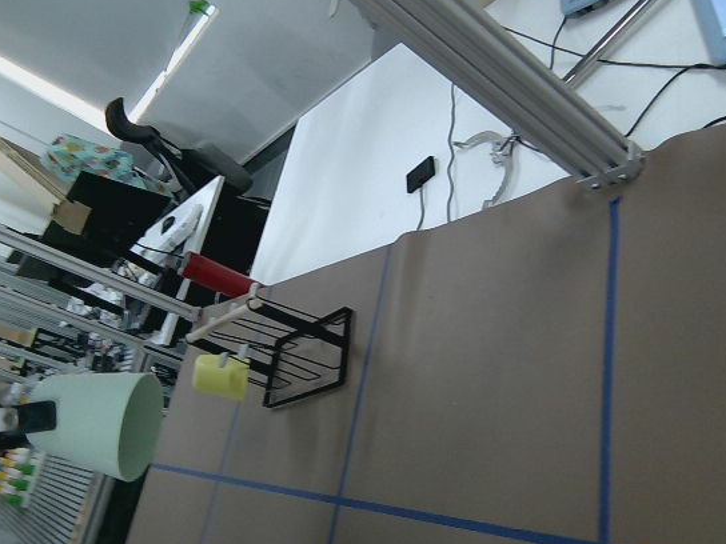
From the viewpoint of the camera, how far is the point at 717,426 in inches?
19.98

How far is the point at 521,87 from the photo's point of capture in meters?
0.588

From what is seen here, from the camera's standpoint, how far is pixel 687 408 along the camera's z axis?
53.3 centimetres

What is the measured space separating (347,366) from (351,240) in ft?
1.490

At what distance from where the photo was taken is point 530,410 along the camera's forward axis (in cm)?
67.7

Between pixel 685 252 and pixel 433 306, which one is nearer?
pixel 685 252

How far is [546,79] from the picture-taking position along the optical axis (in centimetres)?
57.8

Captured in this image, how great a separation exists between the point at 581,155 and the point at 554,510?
36.6 cm

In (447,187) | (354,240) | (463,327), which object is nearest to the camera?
(463,327)

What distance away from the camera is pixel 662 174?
64.5 centimetres

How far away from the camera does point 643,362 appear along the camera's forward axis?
58.4 centimetres

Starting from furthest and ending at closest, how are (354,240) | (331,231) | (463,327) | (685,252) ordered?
(331,231), (354,240), (463,327), (685,252)

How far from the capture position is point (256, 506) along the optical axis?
1138 mm

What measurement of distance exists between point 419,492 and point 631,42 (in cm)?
70.8

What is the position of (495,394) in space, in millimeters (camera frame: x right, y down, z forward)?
(157, 144, 730)

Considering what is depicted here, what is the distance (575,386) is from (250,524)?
2.454 feet

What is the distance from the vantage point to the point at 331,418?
3.362ft

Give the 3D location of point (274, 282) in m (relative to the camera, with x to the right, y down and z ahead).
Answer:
(-0.244, 0.028, 1.687)

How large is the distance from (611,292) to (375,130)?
100.5 centimetres

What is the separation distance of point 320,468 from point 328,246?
2.145ft

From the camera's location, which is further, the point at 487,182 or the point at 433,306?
the point at 487,182

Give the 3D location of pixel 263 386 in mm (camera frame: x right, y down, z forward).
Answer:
(-208, 239, 1284)

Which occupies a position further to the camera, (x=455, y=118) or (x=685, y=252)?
(x=455, y=118)
